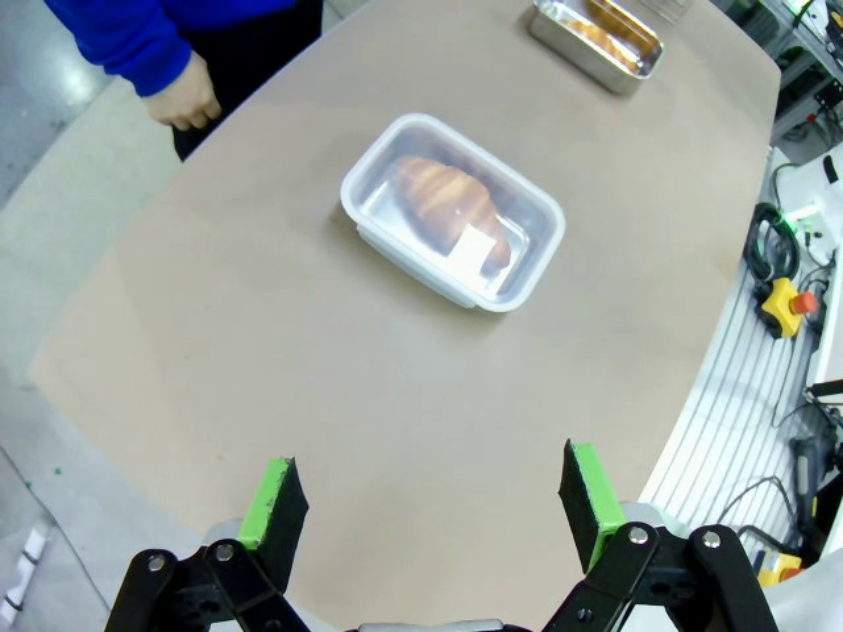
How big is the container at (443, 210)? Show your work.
Physical size: about 19.6 cm
Edge pixels: (363, 155), (540, 274)
Apparent size = sqrt((540 - 363)^2 + (274 - 155)^2) = 213 px
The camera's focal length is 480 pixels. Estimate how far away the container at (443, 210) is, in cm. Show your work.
Depth = focal length * physical size / apparent size = 480 * 19.6 / 213 = 44.2 cm
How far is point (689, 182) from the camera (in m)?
0.556
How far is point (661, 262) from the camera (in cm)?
51.9
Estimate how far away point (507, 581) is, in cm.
41.6
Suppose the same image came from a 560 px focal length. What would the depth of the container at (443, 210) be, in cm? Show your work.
Depth = focal length * physical size / apparent size = 560 * 19.6 / 213 = 51.5 cm
